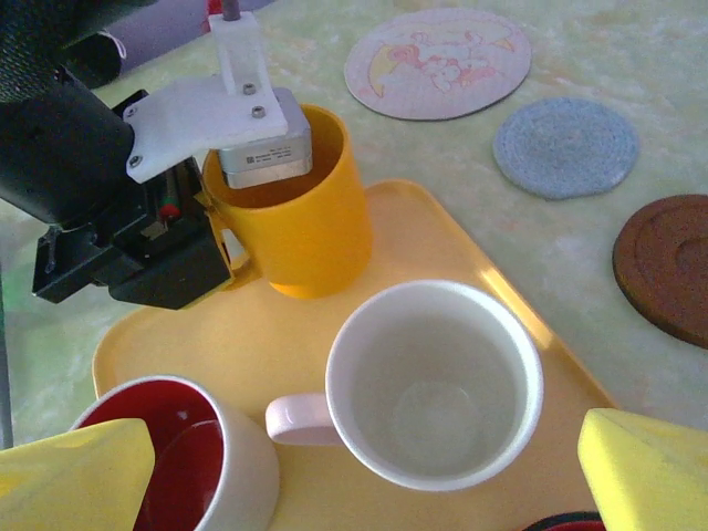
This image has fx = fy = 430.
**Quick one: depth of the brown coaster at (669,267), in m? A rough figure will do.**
The camera is 0.27m from the brown coaster at (669,267).

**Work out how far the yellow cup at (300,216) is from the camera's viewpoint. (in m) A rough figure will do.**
I'd estimate 0.21m.

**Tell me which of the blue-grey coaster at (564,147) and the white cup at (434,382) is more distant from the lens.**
The blue-grey coaster, I'd say.

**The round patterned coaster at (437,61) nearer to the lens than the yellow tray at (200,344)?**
no

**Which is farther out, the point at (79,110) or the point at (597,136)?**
The point at (597,136) sits farther back.

